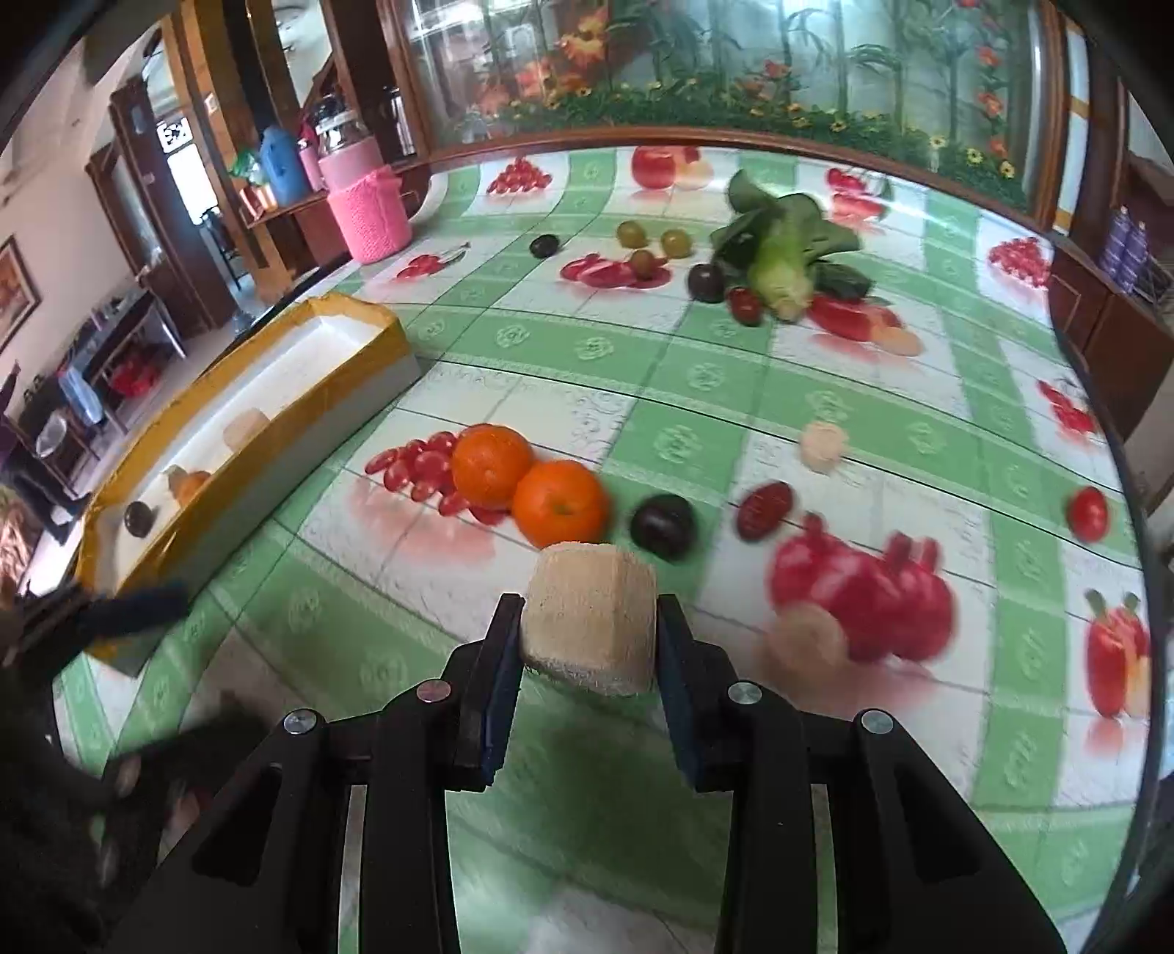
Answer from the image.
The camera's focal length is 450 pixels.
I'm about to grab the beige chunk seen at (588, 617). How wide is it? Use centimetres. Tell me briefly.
That'd be about 3.2 cm.
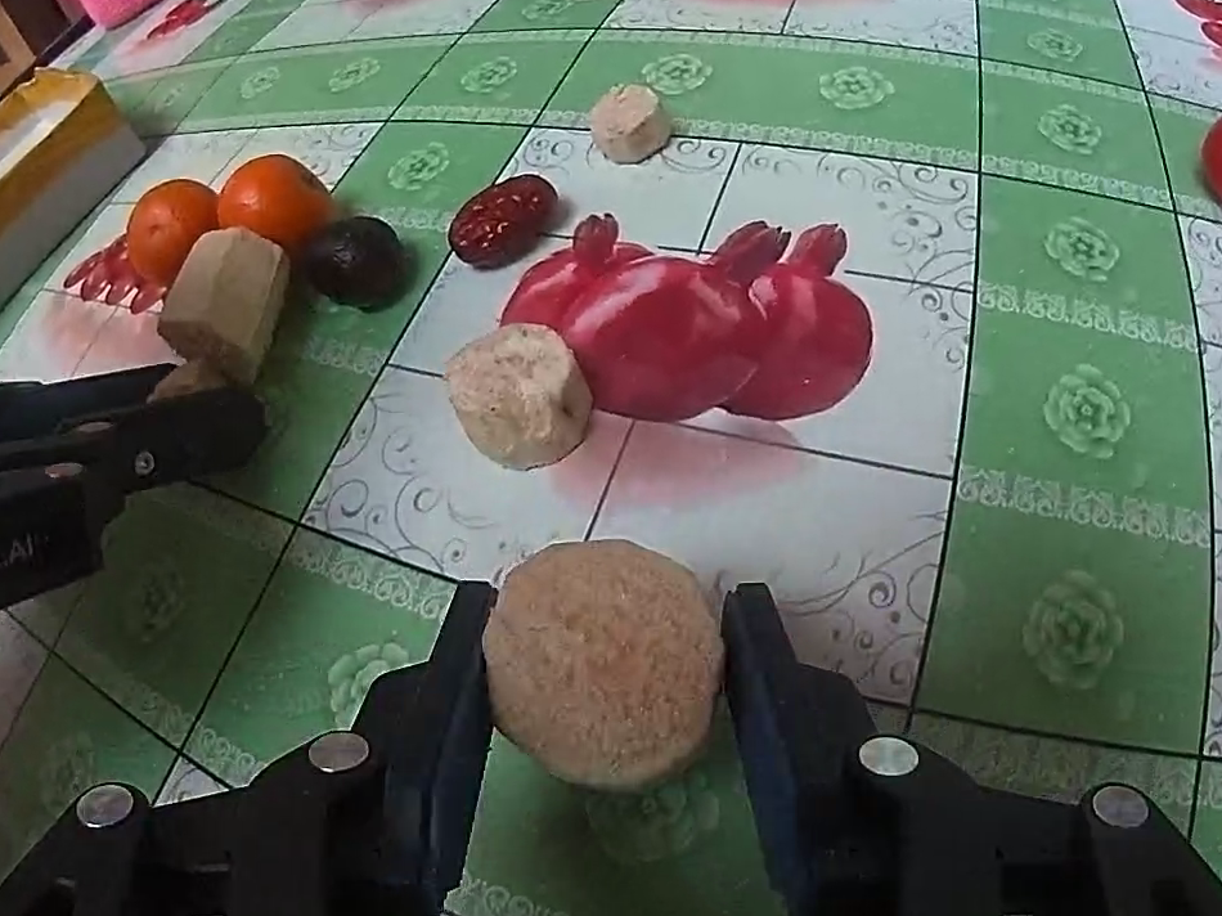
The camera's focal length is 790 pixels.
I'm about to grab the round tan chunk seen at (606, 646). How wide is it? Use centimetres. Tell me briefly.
That'd be about 3.1 cm.
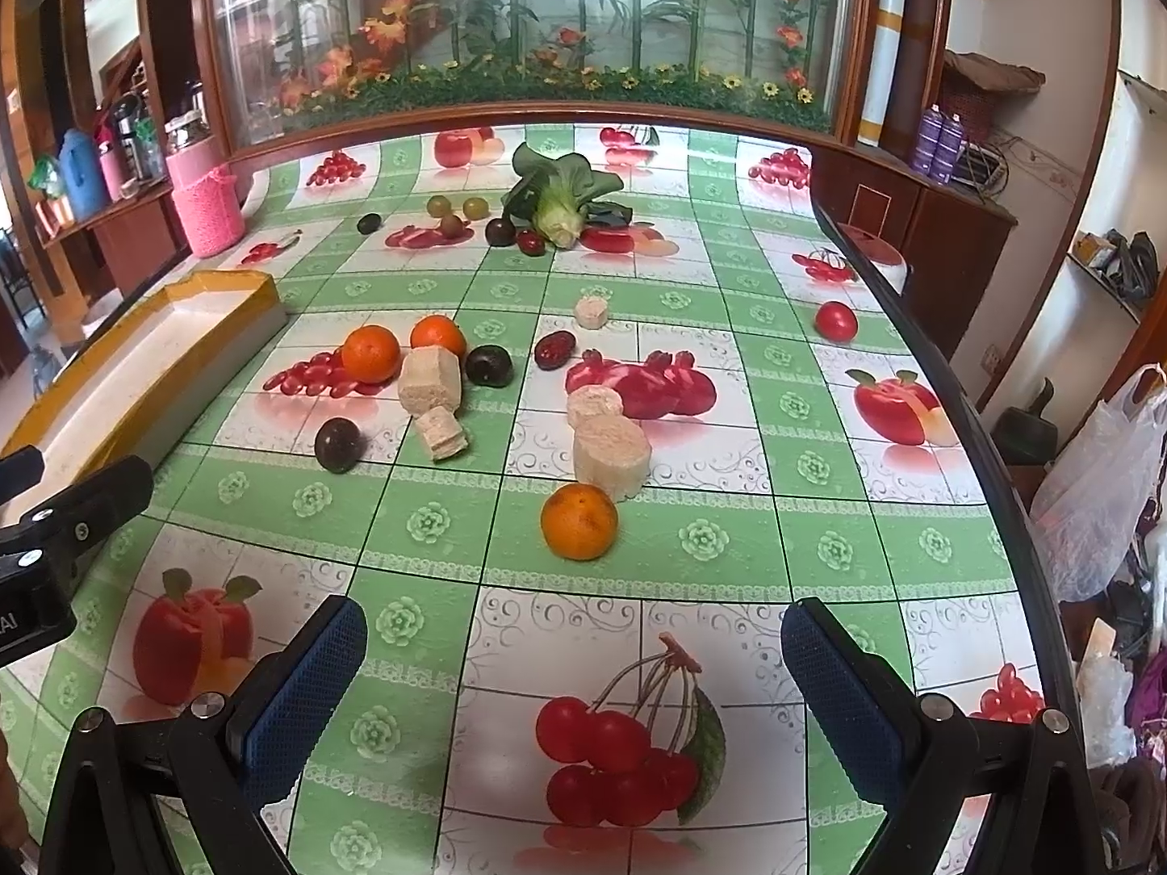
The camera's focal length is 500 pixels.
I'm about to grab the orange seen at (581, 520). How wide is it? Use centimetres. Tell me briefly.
That'd be about 3.1 cm.
